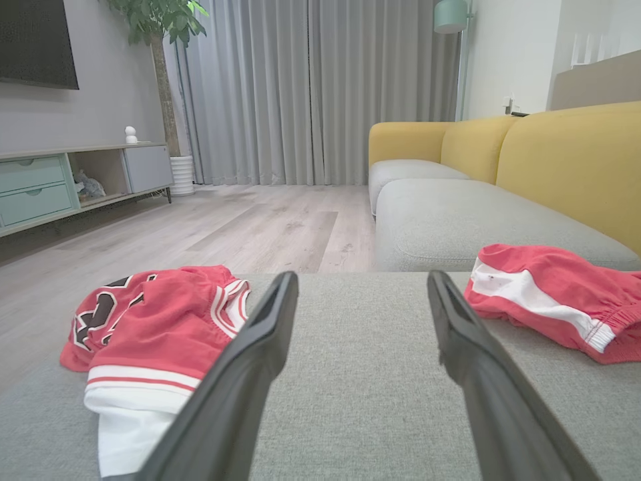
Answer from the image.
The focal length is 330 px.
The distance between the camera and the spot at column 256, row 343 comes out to 7.6 centimeters.
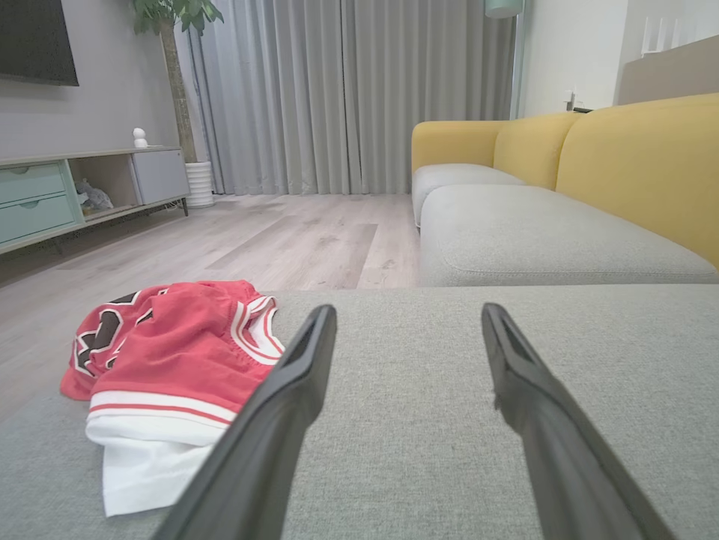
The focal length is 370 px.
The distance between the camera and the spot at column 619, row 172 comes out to 107.2 centimeters.
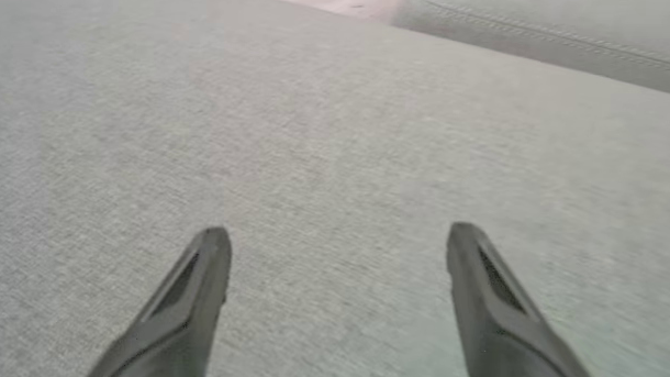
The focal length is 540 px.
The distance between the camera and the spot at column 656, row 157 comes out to 22.4 centimeters.
